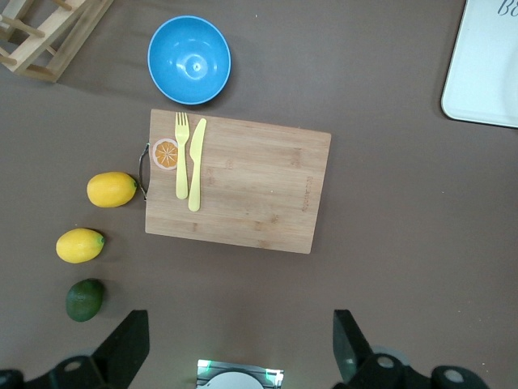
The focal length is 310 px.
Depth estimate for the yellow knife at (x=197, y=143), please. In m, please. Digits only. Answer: 0.574
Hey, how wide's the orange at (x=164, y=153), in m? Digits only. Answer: 0.047
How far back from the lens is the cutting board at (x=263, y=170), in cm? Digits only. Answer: 58.8
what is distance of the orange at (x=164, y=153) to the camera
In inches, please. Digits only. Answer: 22.7
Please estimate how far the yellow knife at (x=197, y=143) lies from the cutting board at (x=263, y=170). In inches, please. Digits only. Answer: 5.2
